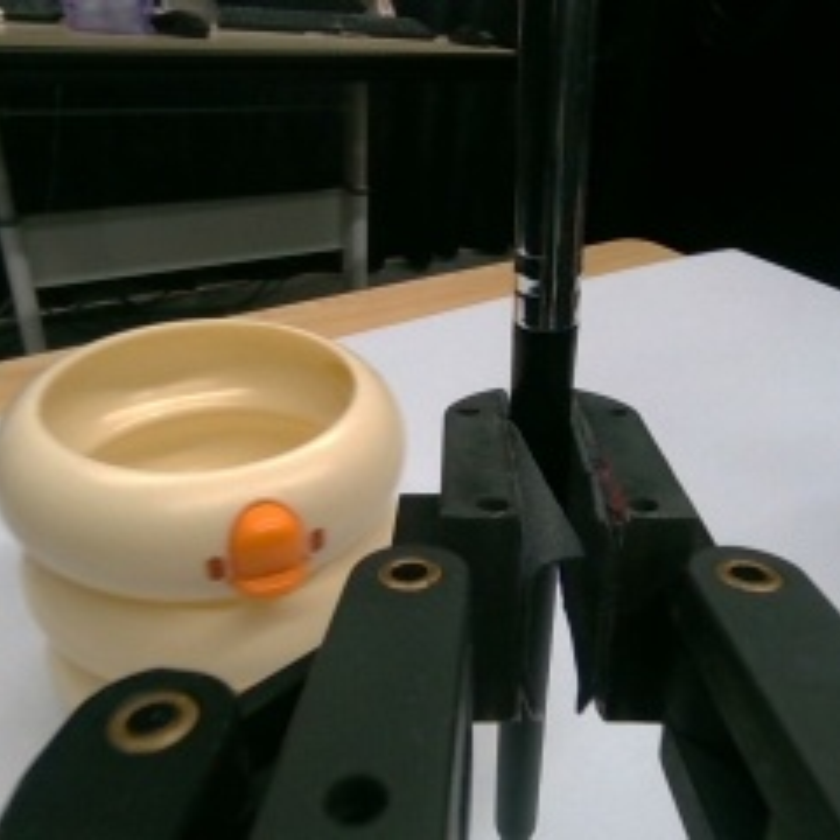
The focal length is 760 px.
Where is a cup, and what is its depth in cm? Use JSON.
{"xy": [197, 488], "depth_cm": 16.4}
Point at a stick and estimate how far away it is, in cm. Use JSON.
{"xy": [554, 159], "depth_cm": 7.5}
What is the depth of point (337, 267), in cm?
228.1
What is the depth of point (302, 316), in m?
0.51
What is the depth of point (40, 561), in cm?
18.3
